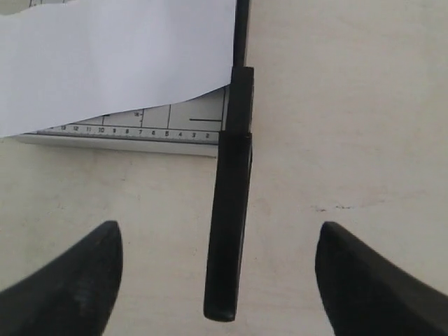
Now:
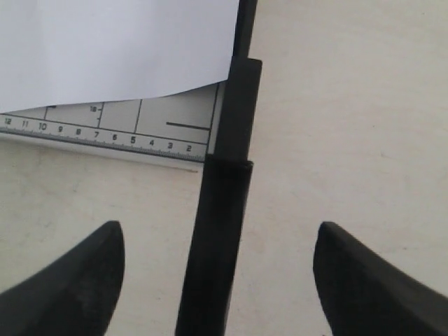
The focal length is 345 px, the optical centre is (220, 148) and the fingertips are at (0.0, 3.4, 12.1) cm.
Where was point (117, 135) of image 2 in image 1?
[155, 131]
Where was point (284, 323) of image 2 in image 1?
[292, 266]
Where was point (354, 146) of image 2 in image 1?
[335, 127]
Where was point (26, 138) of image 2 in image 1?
[90, 140]
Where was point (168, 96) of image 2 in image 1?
[189, 100]
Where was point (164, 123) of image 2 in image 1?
[188, 120]
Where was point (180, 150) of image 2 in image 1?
[201, 137]
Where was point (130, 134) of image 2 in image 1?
[164, 129]
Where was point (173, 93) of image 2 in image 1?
[192, 98]
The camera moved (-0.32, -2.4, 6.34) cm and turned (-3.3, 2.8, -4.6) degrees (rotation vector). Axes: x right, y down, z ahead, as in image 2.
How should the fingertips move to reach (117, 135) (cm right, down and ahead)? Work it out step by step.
Match in image 1: (155, 131)
Lens distortion: small
Corrected for the turn = (155, 131) rotated by (3.3, -2.8, 4.6) degrees = (139, 105)
Parallax in y = 105 - 135 = -30 px
Pixels from centre = 105 - 148 = -43 px
Depth = (focal length * move down - pixels from centre * move ahead) / parallax = (345 * (-2.4) - (-43) * 6.34) / (-30) = (-828 - (-272.62)) / (-30) = -555.38 / (-30) = 18.5 cm
Right of the camera = (x - centre x) * depth / focal length = (117 - 220) * 18.5 / 345 = -5.5 cm
Down from the camera = (y - centre y) * depth / focal length = (135 - 148) * 18.5 / 345 = -0.7 cm
Offset = (right, down, depth) - fingertips = (-5.5, -0.7, 18.5) - (0.0, 3.4, 12.1) = (-5.5, -4.1, 6.4) cm
Would the fingertips close on that exact spot? no
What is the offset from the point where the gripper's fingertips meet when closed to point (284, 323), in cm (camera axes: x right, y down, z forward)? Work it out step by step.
Match in image 1: (292, 266)
Lens distortion: small
Corrected for the turn = (292, 266) rotated by (3.3, -2.8, 4.6) degrees = (265, 248)
Parallax in y = 248 - 323 = -75 px
Pixels from centre = 248 - 148 = 100 px
Depth = (focal length * move down - pixels from centre * move ahead) / parallax = (345 * (-2.4) - 100 * 6.34) / (-75) = (-828 - 634) / (-75) = -1462 / (-75) = 19.5 cm
Right of the camera = (x - centre x) * depth / focal length = (284 - 220) * 19.5 / 345 = 3.6 cm
Down from the camera = (y - centre y) * depth / focal length = (323 - 148) * 19.5 / 345 = 9.9 cm
Offset = (right, down, depth) - fingertips = (3.6, 9.9, 19.5) - (0.0, 3.4, 12.1) = (3.6, 6.5, 7.4) cm
Would the fingertips close on that exact spot? no
